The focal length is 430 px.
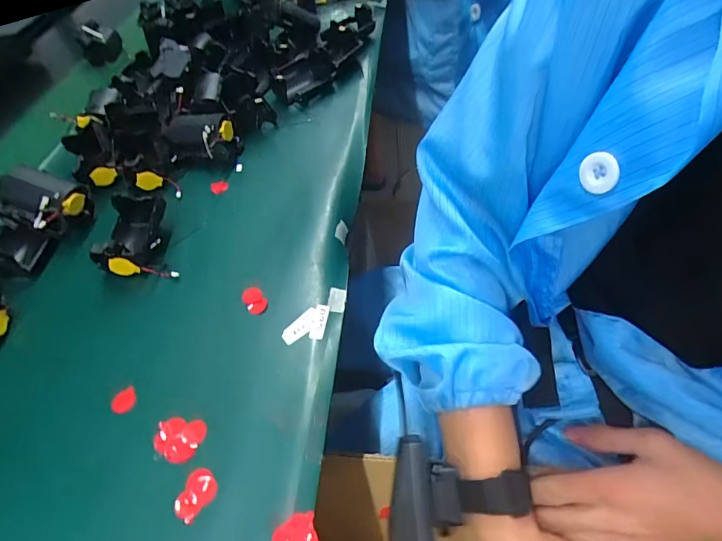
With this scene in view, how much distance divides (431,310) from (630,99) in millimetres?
171

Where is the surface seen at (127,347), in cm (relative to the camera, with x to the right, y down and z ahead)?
(-17.8, 5.9, 32.9)

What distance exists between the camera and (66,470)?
277 mm

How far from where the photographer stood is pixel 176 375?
1.033ft

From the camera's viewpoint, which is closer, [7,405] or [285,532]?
[285,532]

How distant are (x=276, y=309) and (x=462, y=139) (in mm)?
190

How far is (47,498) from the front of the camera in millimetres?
268

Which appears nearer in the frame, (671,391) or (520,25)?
(520,25)

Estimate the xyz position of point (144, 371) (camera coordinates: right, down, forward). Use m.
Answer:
(-0.159, 0.074, 0.317)

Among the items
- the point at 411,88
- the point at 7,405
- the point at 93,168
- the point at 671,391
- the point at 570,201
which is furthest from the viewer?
the point at 411,88

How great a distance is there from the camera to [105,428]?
292mm

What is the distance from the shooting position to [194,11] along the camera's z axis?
0.638 metres

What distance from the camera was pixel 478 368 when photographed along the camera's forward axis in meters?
0.286

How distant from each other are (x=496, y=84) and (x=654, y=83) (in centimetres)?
10.1

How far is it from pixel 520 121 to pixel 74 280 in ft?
1.243

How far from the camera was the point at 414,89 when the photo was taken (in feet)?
3.687

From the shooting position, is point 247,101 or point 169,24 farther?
point 169,24

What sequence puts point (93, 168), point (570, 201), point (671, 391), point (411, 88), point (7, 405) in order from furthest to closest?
point (411, 88) > point (93, 168) > point (7, 405) > point (671, 391) > point (570, 201)

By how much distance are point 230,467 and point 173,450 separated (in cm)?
4.2

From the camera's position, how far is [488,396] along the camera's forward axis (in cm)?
29.0

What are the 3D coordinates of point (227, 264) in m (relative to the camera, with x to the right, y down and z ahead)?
(-0.116, -0.005, 0.374)

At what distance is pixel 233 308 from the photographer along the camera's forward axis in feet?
1.142

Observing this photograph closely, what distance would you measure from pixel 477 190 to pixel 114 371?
0.292 m
